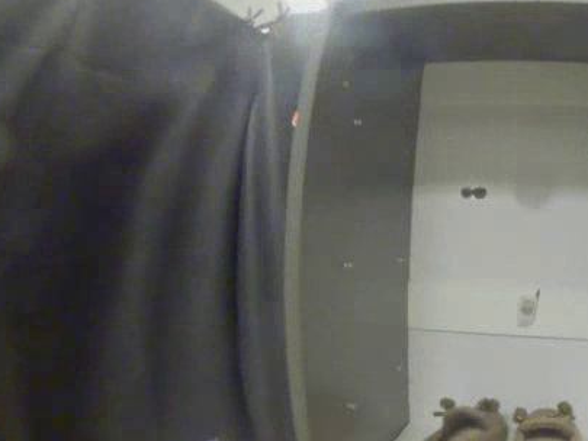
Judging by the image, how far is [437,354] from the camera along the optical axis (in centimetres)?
60.9

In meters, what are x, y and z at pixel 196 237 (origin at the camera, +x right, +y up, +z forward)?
(-0.225, -0.033, 1.074)

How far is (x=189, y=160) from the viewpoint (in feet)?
3.503

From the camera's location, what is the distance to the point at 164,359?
3.216 feet

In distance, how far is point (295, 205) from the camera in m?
0.407

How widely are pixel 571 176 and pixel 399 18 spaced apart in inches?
13.04

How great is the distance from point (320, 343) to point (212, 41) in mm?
949

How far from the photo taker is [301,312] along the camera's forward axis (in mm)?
402

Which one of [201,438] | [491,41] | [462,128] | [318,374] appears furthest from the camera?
[201,438]

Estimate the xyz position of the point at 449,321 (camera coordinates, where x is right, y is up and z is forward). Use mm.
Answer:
(208, -157, 605)

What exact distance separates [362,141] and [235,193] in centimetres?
64.9

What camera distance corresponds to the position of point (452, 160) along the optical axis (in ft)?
2.093

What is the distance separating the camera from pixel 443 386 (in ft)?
1.969

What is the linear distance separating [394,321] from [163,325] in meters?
0.592

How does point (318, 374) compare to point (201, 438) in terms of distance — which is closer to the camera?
point (318, 374)

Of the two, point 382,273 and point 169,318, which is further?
point 169,318

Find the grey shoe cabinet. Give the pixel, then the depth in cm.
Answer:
(349, 247), 48.3 cm

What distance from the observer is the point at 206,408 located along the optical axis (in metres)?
1.007
